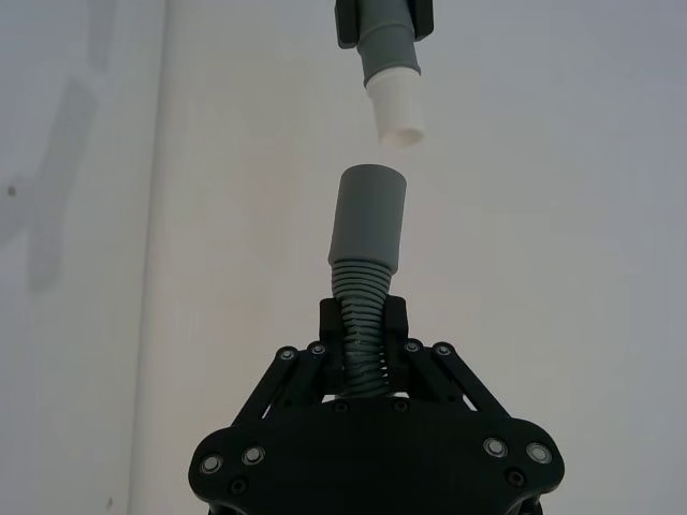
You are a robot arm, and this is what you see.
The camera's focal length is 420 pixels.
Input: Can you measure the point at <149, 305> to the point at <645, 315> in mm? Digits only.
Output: 496
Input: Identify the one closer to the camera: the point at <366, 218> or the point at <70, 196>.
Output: point at <366, 218>
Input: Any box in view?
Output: No
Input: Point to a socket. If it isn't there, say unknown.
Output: <370, 212>
